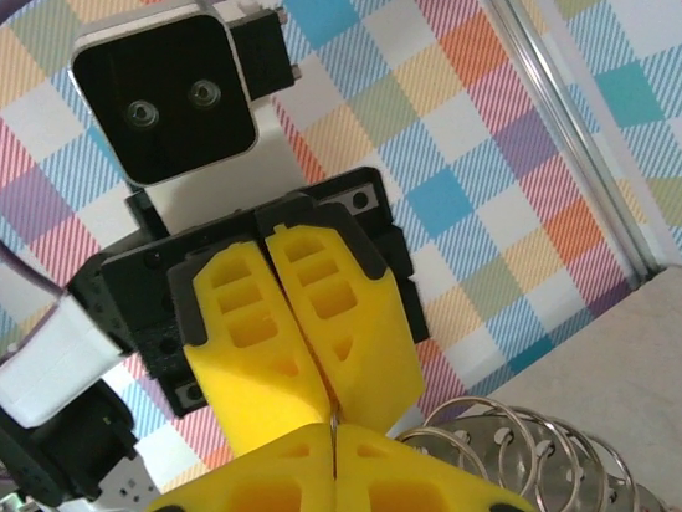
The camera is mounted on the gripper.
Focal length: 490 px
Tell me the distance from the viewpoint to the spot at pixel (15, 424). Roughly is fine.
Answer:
about 378 millimeters
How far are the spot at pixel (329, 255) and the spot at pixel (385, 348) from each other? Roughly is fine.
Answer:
about 33 millimeters
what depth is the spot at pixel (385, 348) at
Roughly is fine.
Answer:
about 107 millimeters
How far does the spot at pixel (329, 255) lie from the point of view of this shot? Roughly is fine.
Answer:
about 129 millimeters
